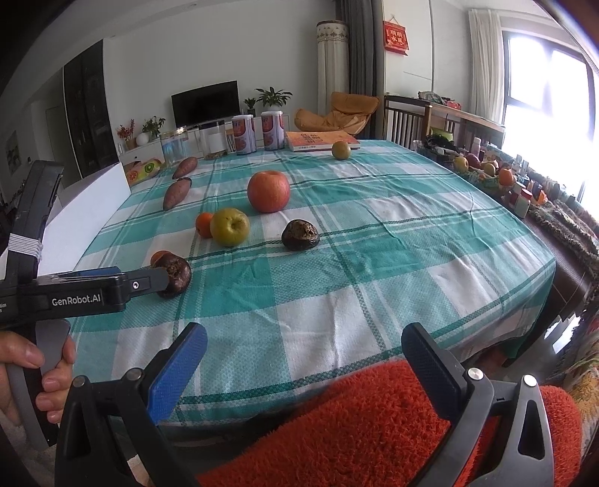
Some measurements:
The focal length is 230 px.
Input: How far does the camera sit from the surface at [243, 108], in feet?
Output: 8.0 feet
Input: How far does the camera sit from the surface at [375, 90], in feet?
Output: 6.5 feet
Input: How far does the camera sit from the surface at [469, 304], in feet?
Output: 0.6 feet
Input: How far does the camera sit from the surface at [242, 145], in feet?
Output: 2.0 feet
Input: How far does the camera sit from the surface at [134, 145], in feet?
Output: 7.3 feet
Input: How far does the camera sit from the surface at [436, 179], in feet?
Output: 1.5 feet
